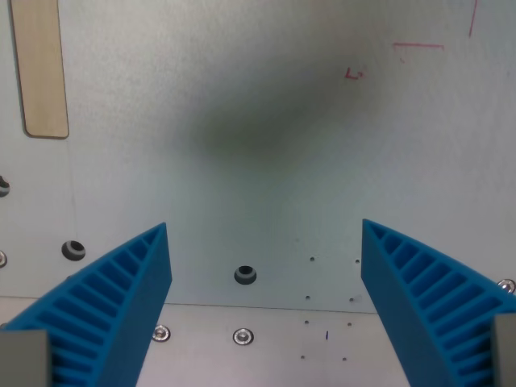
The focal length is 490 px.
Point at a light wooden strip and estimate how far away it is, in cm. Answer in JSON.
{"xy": [39, 68], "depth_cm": 25.8}
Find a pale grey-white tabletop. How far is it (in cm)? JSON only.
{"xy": [265, 185], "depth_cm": 28.9}
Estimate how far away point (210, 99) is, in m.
0.266
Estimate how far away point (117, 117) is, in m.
0.270
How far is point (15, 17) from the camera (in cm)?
24.7
